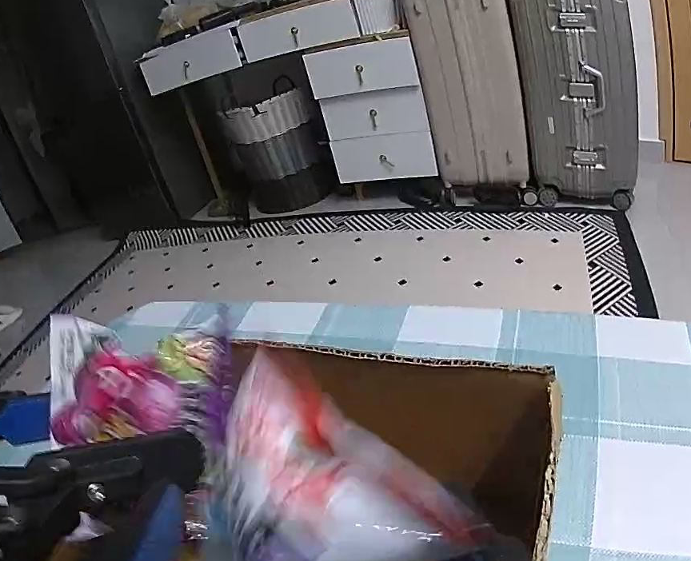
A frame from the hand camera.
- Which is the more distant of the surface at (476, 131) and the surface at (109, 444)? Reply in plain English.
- Between the surface at (476, 131) and the surface at (109, 444), the one lying at greater depth is the surface at (476, 131).
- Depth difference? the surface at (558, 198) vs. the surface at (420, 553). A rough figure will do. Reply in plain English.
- Relative to the surface at (420, 553), the surface at (558, 198) is further back by 1.4 meters.
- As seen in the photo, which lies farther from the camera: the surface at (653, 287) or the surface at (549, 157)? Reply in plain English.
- Of the surface at (653, 287) and the surface at (549, 157), the more remote from the camera is the surface at (549, 157).
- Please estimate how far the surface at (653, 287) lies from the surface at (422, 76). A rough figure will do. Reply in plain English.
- The straight-line distance between the surface at (653, 287) and the surface at (422, 76) is 0.9 meters.
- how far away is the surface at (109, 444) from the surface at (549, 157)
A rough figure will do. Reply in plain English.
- The estimated distance from the surface at (109, 444) to the surface at (549, 157) is 1.5 meters.
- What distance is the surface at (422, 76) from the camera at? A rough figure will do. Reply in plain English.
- From the lens, the surface at (422, 76) is about 1.4 meters away.
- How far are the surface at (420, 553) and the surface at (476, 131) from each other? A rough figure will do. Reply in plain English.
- The surface at (476, 131) lies at a distance from the surface at (420, 553) of about 1.5 meters.
